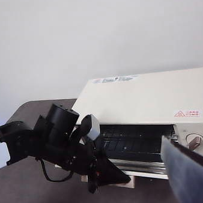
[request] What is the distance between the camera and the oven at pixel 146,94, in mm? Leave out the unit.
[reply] 705
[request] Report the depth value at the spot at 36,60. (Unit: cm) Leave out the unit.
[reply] 111.9
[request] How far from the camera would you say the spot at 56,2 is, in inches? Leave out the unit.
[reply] 36.2
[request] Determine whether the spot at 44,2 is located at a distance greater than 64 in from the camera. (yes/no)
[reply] No.
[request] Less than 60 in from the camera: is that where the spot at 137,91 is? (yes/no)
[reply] Yes.
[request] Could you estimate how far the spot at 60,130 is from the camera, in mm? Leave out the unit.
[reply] 528
